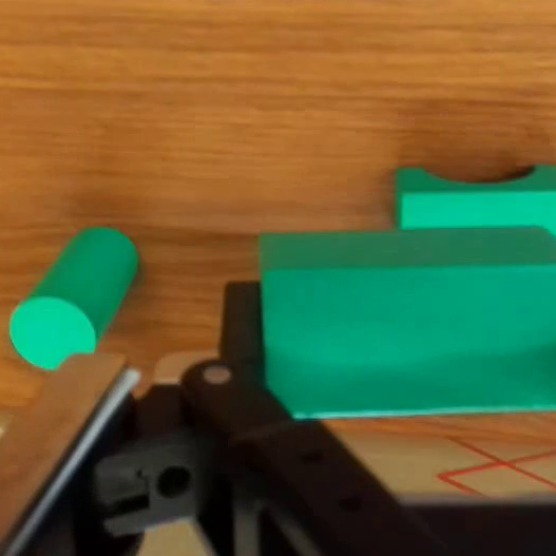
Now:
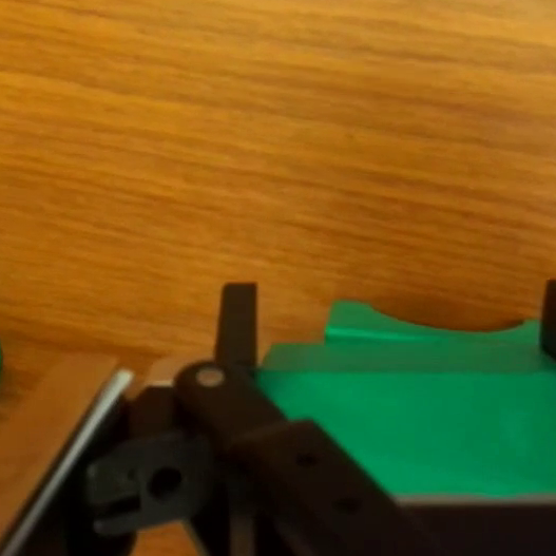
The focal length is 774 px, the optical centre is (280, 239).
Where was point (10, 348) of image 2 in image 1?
[144, 249]
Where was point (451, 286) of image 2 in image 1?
[466, 156]
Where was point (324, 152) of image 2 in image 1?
[362, 74]
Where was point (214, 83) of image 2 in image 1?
[272, 34]
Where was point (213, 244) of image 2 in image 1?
[288, 152]
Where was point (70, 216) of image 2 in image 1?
[176, 149]
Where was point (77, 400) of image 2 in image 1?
on the gripper
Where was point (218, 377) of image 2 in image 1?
on the gripper
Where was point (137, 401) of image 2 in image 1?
on the gripper
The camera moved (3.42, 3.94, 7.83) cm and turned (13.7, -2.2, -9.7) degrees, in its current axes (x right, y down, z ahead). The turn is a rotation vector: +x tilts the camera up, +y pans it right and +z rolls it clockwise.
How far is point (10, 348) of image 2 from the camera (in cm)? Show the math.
Same point in image 1: (144, 249)
Lens distortion: small
Without the rotation = (144, 249) rotated by (-13.7, 2.2, 9.7) degrees = (155, 415)
Shift in x = 155 - 10 = 145 px
Pixels from centre = 155 - 280 = -125 px
Depth = (focal length * move right - pixels from centre * move ahead) / shift = (774 * 3.42 - (-125) * 7.83) / 145 = (2647.08 - (-978.75)) / 145 = 3625.83 / 145 = 25.0 cm
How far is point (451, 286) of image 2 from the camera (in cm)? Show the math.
Same point in image 1: (466, 156)
Lens distortion: small
Without the rotation = (466, 156) rotated by (-13.7, 2.2, 9.7) degrees = (495, 377)
Shift in y = 377 - 286 = 91 px
Pixels from centre = 377 - 239 = 138 px
Depth = (focal length * move down - pixels from centre * move ahead) / shift = (774 * 3.94 - 138 * 7.83) / 91 = (3049.56 - 1080.54) / 91 = 1969.02 / 91 = 21.6 cm
